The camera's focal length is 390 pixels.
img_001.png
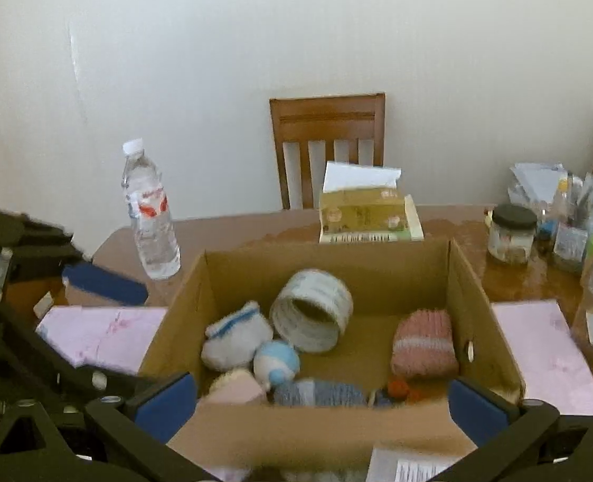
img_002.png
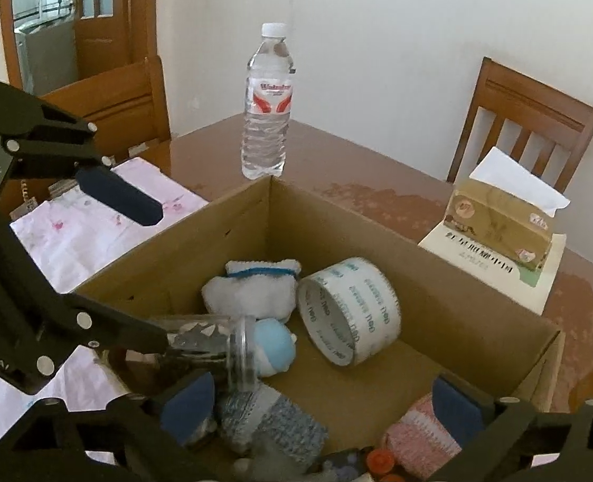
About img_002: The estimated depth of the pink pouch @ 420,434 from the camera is 24.7 centimeters.
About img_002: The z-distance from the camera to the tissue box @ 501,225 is 41.4 centimeters.
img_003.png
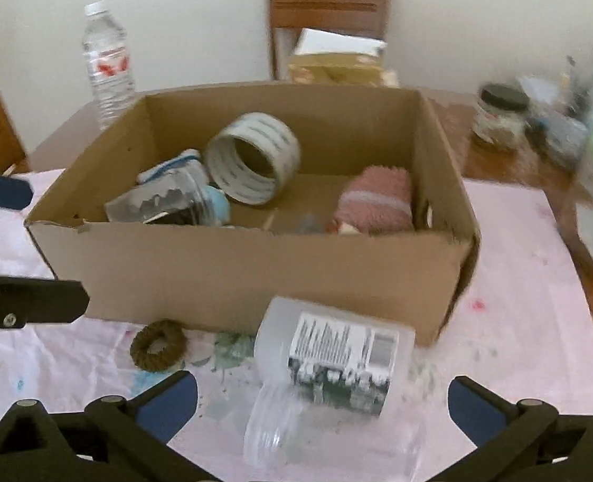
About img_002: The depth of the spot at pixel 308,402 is 29.8 centimeters.
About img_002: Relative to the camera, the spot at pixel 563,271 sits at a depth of 45.5 centimeters.
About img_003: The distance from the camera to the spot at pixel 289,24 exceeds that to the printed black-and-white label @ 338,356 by 95.2 centimeters.
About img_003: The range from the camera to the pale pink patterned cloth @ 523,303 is 28.2 centimeters.
